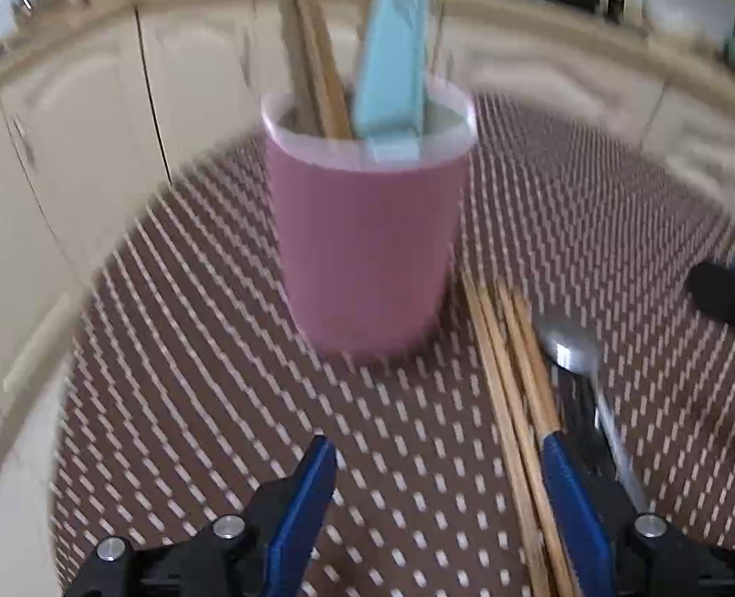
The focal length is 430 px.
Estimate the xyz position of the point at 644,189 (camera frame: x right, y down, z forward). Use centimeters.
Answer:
(24.6, -10.6, 32.0)

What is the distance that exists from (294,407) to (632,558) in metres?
0.149

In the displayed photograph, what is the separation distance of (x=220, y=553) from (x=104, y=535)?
12.3cm

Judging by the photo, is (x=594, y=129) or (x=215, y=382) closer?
(x=215, y=382)

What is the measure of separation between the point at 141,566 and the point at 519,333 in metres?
0.194

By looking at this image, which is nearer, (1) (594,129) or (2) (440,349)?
(2) (440,349)

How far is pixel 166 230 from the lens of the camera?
26.0 cm

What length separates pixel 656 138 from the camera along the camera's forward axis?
22.85 inches

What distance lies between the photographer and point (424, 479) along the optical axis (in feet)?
0.528

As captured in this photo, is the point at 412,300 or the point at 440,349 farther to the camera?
the point at 440,349

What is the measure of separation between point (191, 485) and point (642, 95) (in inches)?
30.43

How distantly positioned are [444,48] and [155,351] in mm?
686

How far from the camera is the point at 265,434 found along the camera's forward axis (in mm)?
173

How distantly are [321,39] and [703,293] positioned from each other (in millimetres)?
166

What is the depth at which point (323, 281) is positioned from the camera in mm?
166

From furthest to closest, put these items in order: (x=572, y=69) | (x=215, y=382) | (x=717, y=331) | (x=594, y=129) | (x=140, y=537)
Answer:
(x=572, y=69), (x=594, y=129), (x=717, y=331), (x=215, y=382), (x=140, y=537)

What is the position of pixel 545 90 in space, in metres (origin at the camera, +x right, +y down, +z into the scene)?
(0.288, -0.365, 0.625)

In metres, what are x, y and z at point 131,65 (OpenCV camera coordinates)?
(-0.636, -0.606, 0.860)

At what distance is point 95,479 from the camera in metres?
0.152

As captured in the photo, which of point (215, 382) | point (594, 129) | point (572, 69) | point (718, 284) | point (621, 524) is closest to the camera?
point (621, 524)

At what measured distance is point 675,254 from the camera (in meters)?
0.263

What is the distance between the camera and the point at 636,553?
5.7cm

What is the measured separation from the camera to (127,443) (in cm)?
16.6
